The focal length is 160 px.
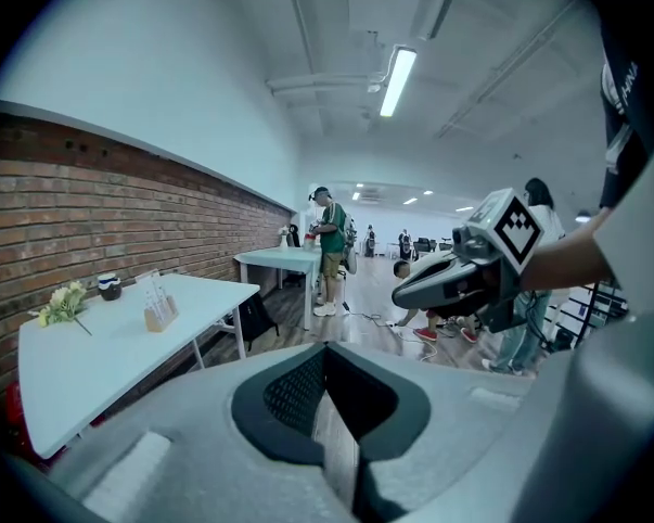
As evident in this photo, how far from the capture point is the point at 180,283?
604mm

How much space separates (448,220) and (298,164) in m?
4.26

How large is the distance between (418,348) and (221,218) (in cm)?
218.1

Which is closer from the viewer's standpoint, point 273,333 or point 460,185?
point 273,333

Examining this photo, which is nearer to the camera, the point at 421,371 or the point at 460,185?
the point at 421,371

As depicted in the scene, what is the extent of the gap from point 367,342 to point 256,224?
1.83 meters

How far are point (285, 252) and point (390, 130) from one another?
10.552ft

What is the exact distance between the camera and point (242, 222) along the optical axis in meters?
1.61

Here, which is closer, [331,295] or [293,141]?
[331,295]

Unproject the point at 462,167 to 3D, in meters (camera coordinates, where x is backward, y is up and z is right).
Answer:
(-2.589, 1.992, 2.854)

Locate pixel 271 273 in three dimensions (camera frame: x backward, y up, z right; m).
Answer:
(-2.519, -0.197, -0.877)

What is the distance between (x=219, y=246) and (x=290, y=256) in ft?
2.18

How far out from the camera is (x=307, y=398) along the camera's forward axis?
0.263 ft

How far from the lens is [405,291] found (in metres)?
0.17

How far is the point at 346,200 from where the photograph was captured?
4515mm

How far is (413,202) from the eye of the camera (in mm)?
4124

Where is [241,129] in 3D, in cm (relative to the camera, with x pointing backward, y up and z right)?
(-113.8, 118.4, -76.8)

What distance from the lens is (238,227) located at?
1.54m

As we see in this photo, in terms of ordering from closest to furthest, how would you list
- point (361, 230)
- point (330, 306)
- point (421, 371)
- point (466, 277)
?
1. point (421, 371)
2. point (466, 277)
3. point (330, 306)
4. point (361, 230)

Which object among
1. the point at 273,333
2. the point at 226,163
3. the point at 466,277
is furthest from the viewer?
the point at 273,333

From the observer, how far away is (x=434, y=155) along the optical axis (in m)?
2.67

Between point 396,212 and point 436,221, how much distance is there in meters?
1.22

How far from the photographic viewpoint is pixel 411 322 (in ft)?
6.04
